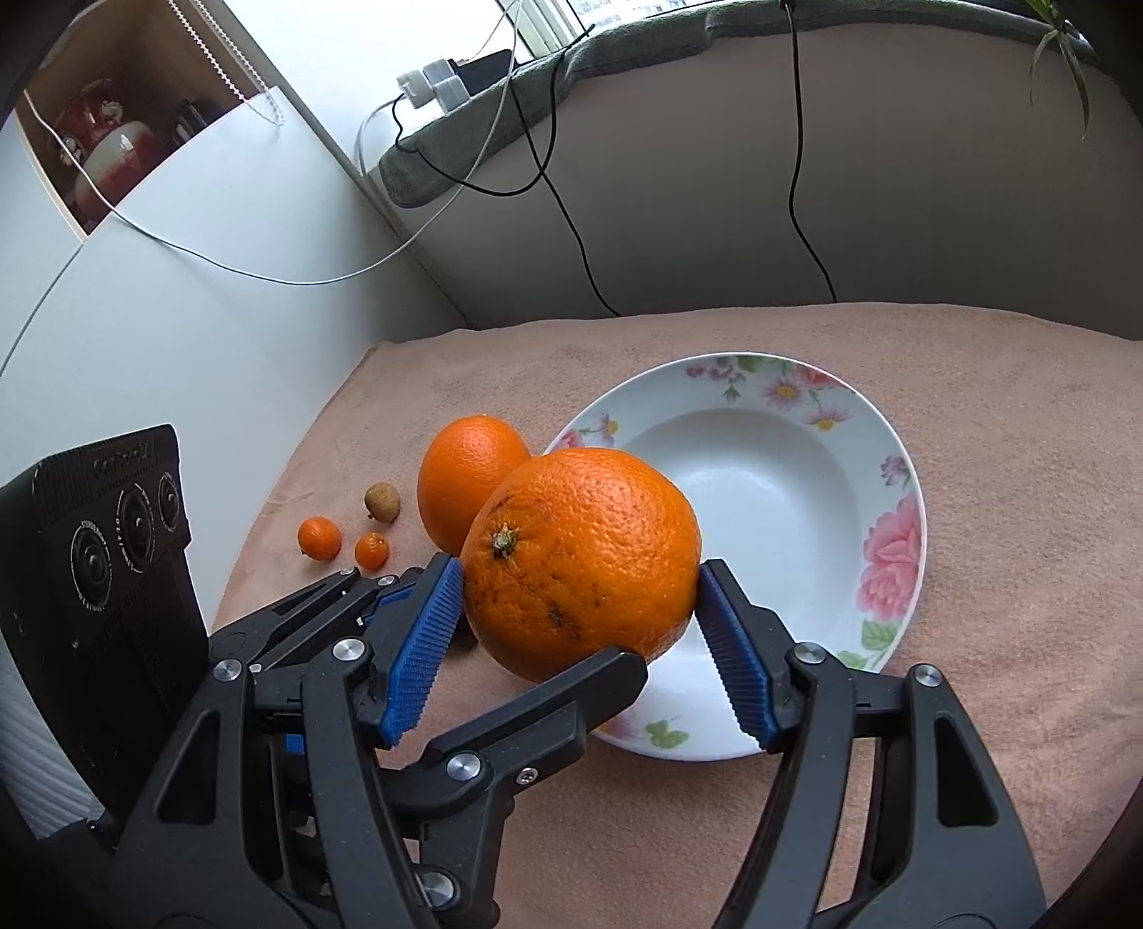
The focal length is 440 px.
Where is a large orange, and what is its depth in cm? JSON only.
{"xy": [581, 553], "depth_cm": 10.1}
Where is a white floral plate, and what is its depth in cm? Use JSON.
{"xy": [799, 482], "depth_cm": 17.6}
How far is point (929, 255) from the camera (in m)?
0.262
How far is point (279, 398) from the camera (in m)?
0.426
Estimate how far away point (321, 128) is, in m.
0.382
